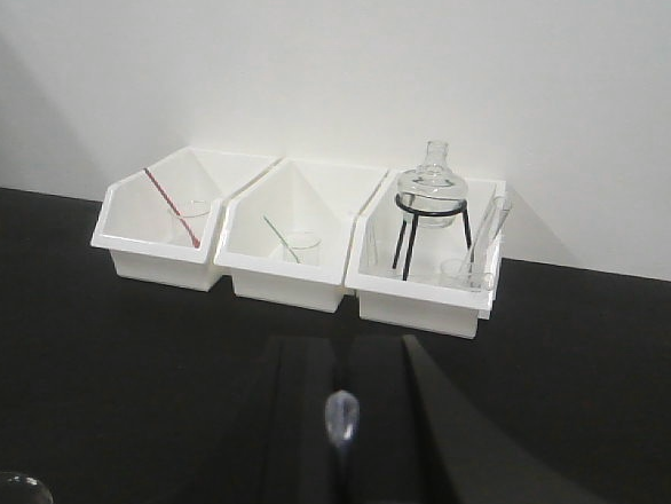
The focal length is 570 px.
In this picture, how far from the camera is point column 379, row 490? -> 0.078 metres from the camera.
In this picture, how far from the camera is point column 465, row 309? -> 0.582 metres from the camera.
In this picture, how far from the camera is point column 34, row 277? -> 0.717 metres from the camera.
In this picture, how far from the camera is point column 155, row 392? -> 0.531 metres from the camera.
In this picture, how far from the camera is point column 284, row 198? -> 0.782 metres from the camera.
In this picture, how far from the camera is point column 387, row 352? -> 0.111 metres from the camera.
